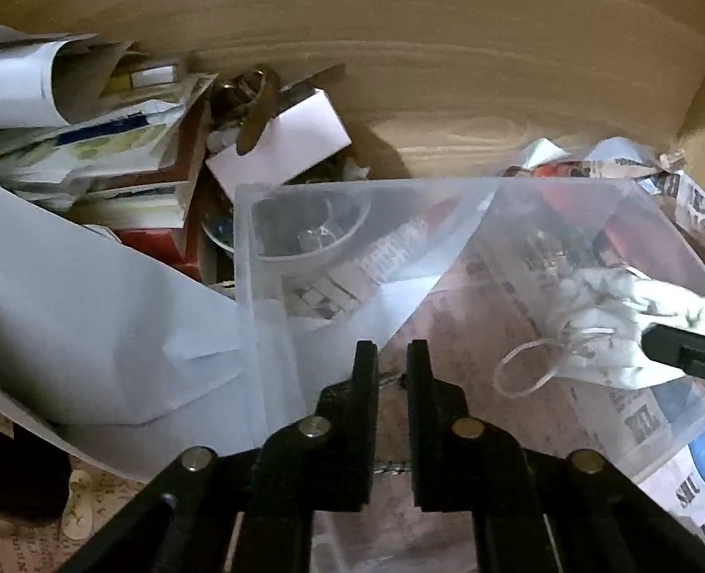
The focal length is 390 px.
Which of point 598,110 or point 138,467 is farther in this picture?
point 598,110

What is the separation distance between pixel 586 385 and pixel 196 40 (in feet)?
1.04

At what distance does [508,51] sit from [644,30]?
0.16 metres

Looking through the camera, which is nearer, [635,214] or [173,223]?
[173,223]

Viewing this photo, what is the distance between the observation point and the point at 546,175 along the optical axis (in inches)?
13.13

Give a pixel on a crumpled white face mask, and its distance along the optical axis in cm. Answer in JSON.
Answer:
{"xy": [603, 327], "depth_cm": 15.9}

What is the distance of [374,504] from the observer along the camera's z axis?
0.15 meters

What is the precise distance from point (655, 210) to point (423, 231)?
161 millimetres

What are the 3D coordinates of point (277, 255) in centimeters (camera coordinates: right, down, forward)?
(-4.0, -1.6, 20.2)

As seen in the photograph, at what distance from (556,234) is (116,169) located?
0.27 metres

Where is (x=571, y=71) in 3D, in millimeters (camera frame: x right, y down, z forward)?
(184, -182, 251)

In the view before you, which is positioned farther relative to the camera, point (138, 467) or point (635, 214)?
point (635, 214)

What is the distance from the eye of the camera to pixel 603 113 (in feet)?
0.95

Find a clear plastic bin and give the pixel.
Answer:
(522,202)

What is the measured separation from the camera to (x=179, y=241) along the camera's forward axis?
177 mm

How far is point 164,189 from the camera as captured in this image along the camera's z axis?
0.510ft

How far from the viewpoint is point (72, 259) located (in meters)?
0.13

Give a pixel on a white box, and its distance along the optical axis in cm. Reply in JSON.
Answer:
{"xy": [284, 139], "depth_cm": 18.5}

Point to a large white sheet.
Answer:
(52, 302)

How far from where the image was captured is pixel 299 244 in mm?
206

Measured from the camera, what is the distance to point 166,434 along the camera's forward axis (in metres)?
0.16
